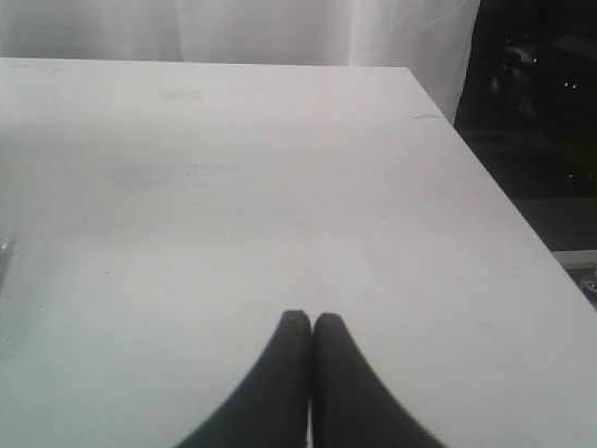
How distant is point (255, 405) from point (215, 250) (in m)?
0.33

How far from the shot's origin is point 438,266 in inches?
15.63

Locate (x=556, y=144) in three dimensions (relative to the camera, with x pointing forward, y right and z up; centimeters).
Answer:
(223.0, 108.8, 33.6)

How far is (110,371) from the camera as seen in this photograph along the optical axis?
315 millimetres

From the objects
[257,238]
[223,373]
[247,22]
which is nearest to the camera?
[223,373]

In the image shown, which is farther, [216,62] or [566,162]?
[566,162]

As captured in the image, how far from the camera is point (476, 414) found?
29.7cm

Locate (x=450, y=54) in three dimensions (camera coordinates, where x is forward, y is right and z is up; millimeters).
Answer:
(776, 224, 249)

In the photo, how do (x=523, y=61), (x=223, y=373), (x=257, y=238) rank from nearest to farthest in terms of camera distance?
(x=223, y=373)
(x=257, y=238)
(x=523, y=61)

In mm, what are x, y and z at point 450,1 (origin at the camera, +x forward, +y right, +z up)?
(727, 210, 307)

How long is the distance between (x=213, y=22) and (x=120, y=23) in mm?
121

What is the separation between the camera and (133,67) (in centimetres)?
70.0

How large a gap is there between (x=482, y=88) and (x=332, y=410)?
7.177 feet

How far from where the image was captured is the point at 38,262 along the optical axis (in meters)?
0.39

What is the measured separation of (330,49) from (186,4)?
7.94 inches

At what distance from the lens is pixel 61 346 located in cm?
32.8

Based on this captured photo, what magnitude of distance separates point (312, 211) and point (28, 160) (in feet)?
0.88

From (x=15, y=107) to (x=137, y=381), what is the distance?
41.1 centimetres

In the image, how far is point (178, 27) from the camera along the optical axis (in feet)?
2.34

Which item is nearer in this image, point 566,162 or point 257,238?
point 257,238

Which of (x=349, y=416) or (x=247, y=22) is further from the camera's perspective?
(x=247, y=22)

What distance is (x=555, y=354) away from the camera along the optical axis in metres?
0.33

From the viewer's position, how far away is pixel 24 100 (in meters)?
0.60
